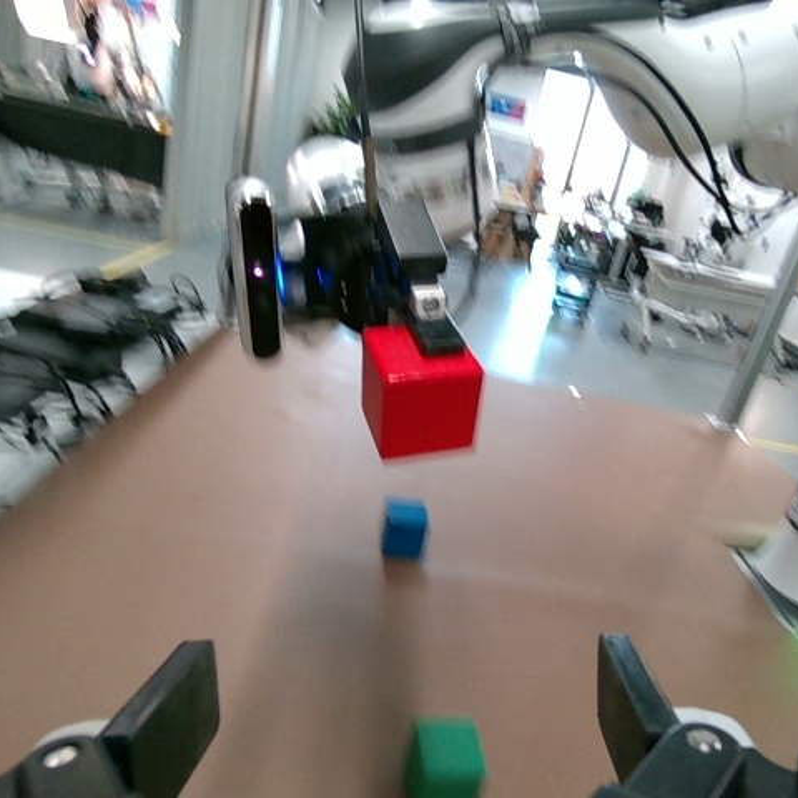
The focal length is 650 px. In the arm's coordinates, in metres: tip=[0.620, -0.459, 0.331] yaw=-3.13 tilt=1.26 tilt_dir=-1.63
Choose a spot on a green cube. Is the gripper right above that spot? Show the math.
Green cube: pixel (446, 757)
Going straight down, the gripper lands: below the picture
Error right in the picture ≈ 0.073 m
Error up in the picture ≈ 0.210 m
Picture right, in the arm's axes = (cos(yaw), sin(yaw)) = (cos(-3.13), sin(-3.13)) = (-1.000, -0.012)
Picture up, in the arm's axes = (-sin(yaw), cos(yaw)) = (0.012, -1.000)
Move = error right × picture right + error up × picture up = 0.073 × (-1.000, -0.012) + 0.210 × (0.012, -1.000) = (-0.070, -0.211) m
Goal = tip + move = (0.620, -0.459) + (-0.070, -0.211) = (0.550, -0.670) m
Distance to move = √((-0.070)² + (-0.211)²) = 0.222 m
Lined up (within 0.02 m)? 0.222 ≥ 0.02, so no
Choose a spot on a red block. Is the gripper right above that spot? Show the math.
Red block: pixel (421, 389)
Going straight down, the gripper lands: below the picture
Error right in the picture ≈ -0.005 m
Error up in the picture ≈ 0.142 m
Picture right, in the arm's axes = (cos(yaw), sin(yaw)) = (cos(-3.13), sin(-3.13)) = (-1.000, -0.012)
Picture up, in the arm's axes = (-sin(yaw), cos(yaw)) = (0.012, -1.000)
Move = error right × picture right + error up × picture up = -0.005 × (-1.000, -0.012) + 0.142 × (0.012, -1.000) = (0.007, -0.142) m
Goal = tip + move = (0.620, -0.459) + (0.007, -0.142) = (0.627, -0.601) m
Distance to move = √(0.007² + (-0.142)²) = 0.142 m
Lined up (within 0.02 m)? 0.142 ≥ 0.02, so no
